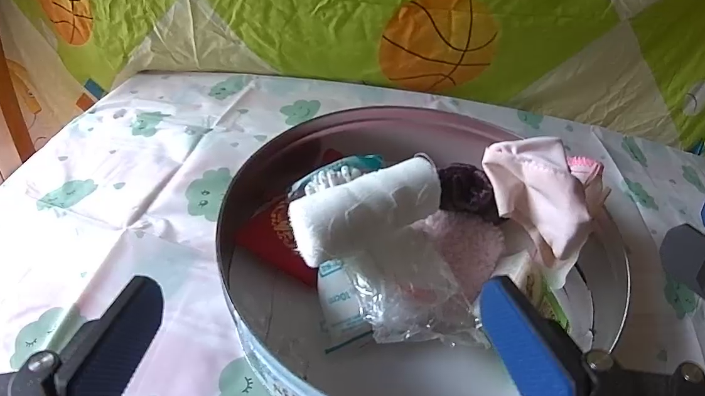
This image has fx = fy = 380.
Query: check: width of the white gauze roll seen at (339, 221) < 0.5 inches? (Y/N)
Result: N
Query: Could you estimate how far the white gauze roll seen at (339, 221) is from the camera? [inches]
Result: Looks like 6.9 inches.
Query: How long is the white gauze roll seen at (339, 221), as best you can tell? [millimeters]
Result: I'd put the white gauze roll seen at (339, 221) at 79 millimeters.
